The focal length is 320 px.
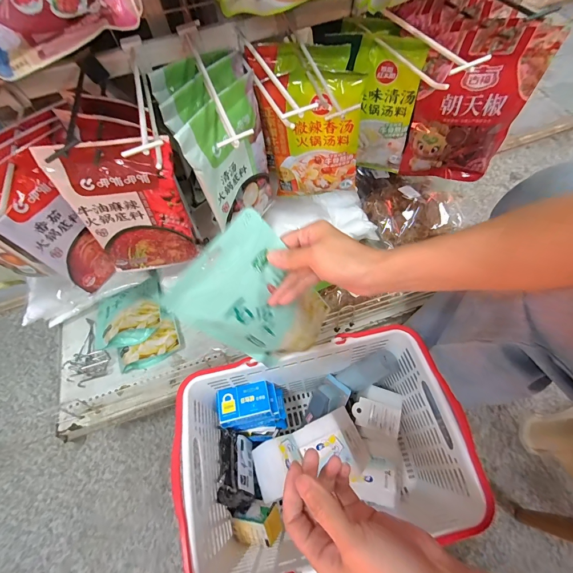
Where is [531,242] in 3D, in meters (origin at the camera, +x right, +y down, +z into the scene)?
(0.212, -0.038, 0.276)

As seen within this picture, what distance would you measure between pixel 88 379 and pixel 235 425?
30.5cm

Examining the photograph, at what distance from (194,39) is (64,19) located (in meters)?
0.280

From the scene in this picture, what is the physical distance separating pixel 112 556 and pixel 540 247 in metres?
0.880

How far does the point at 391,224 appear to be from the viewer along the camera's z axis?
65.3 cm

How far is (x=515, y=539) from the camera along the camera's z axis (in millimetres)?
585

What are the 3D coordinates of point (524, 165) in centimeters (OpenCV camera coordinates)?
(77.2, -39.3, 103.2)

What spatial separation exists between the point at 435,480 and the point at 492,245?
1.529 feet

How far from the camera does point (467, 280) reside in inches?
12.11

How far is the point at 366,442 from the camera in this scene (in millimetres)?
597

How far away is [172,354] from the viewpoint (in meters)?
0.651

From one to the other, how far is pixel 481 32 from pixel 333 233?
0.354 metres

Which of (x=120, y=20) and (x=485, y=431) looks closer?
(x=120, y=20)

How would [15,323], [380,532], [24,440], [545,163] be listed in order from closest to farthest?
[380,532], [24,440], [15,323], [545,163]

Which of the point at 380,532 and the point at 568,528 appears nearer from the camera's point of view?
the point at 380,532

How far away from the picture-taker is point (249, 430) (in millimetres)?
625

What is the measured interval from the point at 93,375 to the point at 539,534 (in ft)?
2.909

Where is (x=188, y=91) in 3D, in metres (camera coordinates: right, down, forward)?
(-0.133, -0.264, 0.430)

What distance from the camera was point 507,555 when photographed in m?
0.578

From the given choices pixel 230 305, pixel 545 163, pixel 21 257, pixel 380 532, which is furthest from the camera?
pixel 545 163

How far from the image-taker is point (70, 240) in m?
0.478

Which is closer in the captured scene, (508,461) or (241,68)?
(241,68)

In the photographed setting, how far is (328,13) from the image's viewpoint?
19.18 inches
